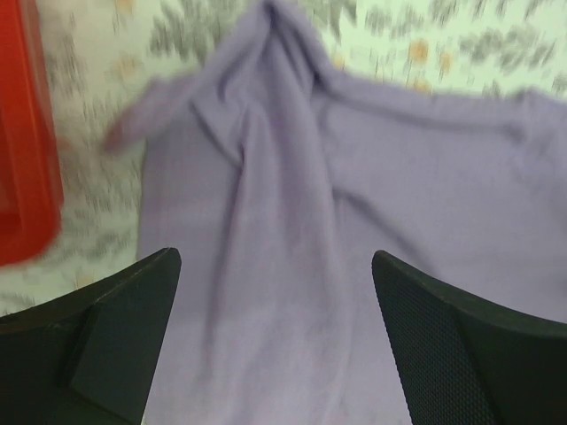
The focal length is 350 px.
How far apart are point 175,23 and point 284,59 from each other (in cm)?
7.8

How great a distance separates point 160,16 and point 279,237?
0.574 ft

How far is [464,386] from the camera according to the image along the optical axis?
0.076 m

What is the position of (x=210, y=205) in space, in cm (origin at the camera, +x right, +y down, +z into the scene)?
(-4.8, -0.7, 25.5)

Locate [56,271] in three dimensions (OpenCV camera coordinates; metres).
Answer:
(-0.150, 0.038, 0.234)

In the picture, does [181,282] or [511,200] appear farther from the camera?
[511,200]

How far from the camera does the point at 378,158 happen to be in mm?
285

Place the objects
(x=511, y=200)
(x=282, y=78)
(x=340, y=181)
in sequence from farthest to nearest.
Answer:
1. (x=511, y=200)
2. (x=340, y=181)
3. (x=282, y=78)

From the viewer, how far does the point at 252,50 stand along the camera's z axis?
0.803 feet

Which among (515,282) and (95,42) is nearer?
(95,42)

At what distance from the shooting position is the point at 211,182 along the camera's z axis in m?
0.253

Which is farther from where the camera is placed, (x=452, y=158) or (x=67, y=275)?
(x=452, y=158)

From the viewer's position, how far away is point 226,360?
0.904 ft

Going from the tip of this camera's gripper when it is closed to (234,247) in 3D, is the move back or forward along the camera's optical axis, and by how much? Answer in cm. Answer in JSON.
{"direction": "forward", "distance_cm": 11.5}

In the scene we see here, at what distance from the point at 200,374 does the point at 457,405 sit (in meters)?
0.232

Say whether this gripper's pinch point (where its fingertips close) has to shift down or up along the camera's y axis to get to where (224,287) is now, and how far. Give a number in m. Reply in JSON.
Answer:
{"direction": "down", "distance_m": 0.037}

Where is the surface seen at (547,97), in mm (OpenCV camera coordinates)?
(253, -110, 321)

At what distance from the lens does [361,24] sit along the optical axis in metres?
0.265

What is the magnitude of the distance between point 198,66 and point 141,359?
197 millimetres

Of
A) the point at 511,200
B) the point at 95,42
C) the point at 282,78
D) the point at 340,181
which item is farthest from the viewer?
the point at 511,200

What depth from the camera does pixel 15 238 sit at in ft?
0.544

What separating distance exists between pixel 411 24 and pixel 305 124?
12.1 cm

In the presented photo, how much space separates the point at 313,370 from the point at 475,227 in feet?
0.647

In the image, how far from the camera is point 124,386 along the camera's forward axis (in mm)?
99

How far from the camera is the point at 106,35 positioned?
0.729 feet

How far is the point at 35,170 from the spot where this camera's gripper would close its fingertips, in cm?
11.7

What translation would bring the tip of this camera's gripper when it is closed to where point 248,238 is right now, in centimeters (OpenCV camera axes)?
(-2.0, -0.1, 11.7)
